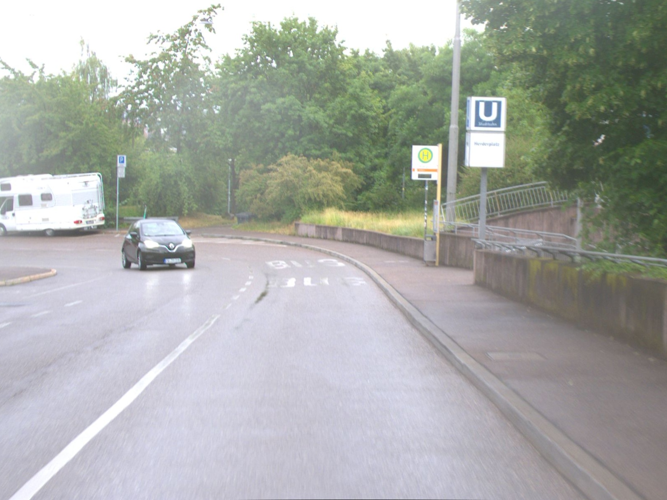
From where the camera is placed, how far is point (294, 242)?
186 ft

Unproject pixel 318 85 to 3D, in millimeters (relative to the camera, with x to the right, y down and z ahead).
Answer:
(-782, -8342, 72867)

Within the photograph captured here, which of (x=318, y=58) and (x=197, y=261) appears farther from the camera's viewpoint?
(x=318, y=58)

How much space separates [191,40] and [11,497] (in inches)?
2700

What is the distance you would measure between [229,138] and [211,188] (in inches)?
196

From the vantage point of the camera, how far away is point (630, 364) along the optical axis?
1394 centimetres

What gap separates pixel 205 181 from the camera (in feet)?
241

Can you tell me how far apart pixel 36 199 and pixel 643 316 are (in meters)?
59.1

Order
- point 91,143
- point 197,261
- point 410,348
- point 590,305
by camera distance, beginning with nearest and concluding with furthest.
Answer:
1. point 410,348
2. point 590,305
3. point 197,261
4. point 91,143

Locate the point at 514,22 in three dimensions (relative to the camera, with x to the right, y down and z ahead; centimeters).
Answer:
(221, -276, 1739)

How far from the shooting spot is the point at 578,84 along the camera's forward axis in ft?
62.1

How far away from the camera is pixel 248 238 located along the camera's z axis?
61606mm

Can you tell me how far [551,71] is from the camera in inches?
777

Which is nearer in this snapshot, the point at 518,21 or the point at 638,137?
the point at 518,21

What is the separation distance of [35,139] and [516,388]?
65320mm

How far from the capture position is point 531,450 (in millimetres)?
9747

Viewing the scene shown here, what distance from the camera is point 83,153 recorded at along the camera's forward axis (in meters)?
74.5

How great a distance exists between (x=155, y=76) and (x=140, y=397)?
221 ft

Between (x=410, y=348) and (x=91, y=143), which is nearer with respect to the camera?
(x=410, y=348)

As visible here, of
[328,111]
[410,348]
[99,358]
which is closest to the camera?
[99,358]

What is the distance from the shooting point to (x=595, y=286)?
1806 centimetres

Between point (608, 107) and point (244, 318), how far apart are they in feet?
24.5

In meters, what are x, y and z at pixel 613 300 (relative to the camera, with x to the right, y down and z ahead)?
(3.35, 0.60, 17.07)
